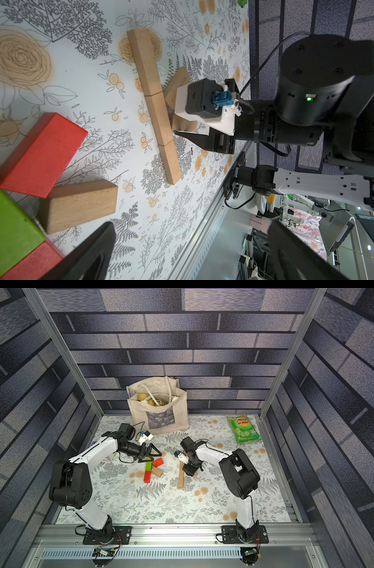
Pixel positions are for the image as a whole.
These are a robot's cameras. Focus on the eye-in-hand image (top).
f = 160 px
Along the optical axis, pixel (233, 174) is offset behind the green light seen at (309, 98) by 16.3 inches.
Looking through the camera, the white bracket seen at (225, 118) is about 7.2 inches away.
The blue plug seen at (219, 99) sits 6.0 inches from the camera.
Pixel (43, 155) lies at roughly 4.8 inches from the camera.
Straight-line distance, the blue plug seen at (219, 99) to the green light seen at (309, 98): 3.2 inches.
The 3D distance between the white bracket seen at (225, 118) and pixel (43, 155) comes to 6.7 inches.
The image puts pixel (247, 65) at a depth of 23.1 inches.
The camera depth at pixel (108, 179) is 7.7 inches.
